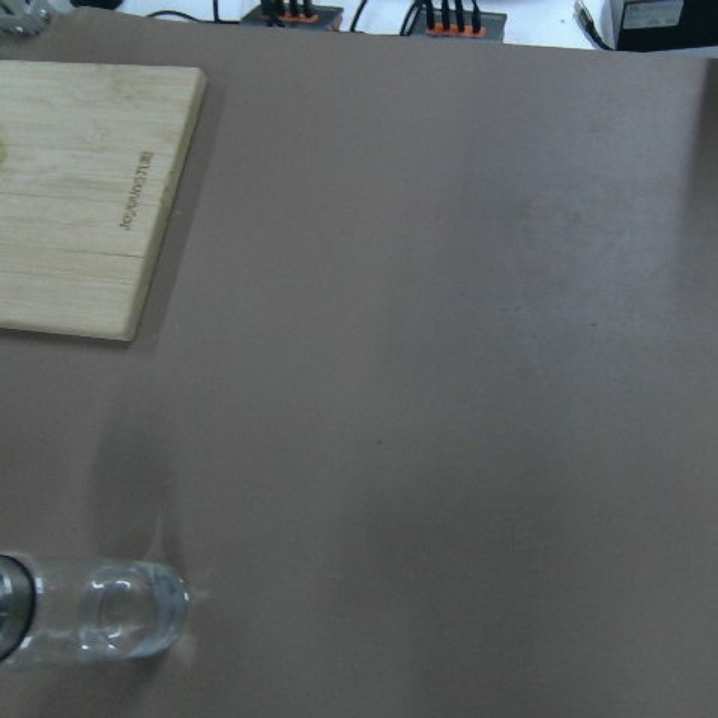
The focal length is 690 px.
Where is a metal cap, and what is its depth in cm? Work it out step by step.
Position in the image: (3, 585)
Endpoints: (5, 556), (5, 657)
Apparent size = 657 - 556 = 101 px
True size ≈ 4.8 cm
Distance from the camera = focal length * true size / apparent size = 690 * 4.8 / 101 = 32.8 cm
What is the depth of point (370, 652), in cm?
45.0
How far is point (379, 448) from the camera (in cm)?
48.8
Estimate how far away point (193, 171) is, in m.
0.570
